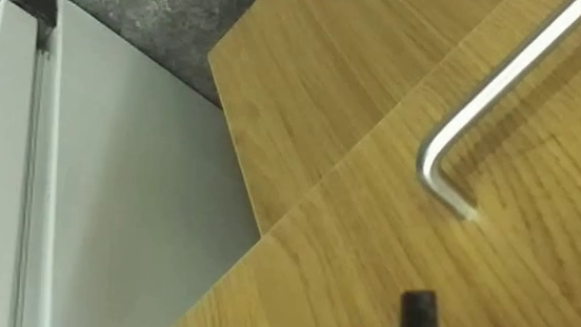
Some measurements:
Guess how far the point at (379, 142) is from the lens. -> The camera's distance to the point at (379, 142) comes out to 0.292 m.
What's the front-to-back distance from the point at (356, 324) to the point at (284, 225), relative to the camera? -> The distance from the camera to the point at (284, 225) minus the distance to the point at (356, 324) comes out to 0.063 m.
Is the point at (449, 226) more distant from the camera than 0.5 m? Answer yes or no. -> no
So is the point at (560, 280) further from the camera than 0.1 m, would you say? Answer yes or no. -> yes
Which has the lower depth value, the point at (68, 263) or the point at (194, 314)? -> Measured from the camera, the closer of the point at (68, 263) and the point at (194, 314) is the point at (194, 314).
